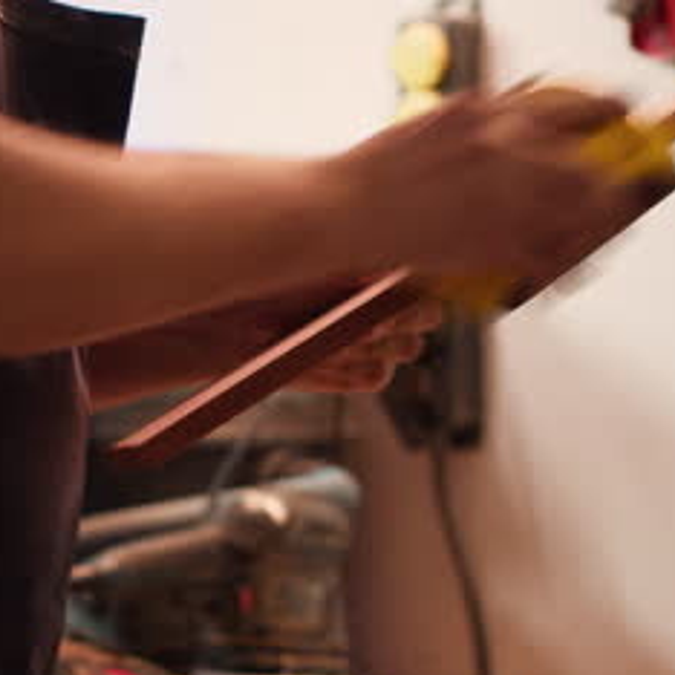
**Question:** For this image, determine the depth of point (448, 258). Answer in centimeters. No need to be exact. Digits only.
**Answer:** 96

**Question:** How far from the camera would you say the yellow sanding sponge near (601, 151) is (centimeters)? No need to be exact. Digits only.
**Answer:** 103

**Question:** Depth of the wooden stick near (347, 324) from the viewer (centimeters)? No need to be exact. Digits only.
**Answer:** 117

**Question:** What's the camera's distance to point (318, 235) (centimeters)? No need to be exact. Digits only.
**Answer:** 94

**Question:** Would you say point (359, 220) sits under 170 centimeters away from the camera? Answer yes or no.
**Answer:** Yes

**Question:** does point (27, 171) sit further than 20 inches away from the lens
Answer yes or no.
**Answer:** Yes

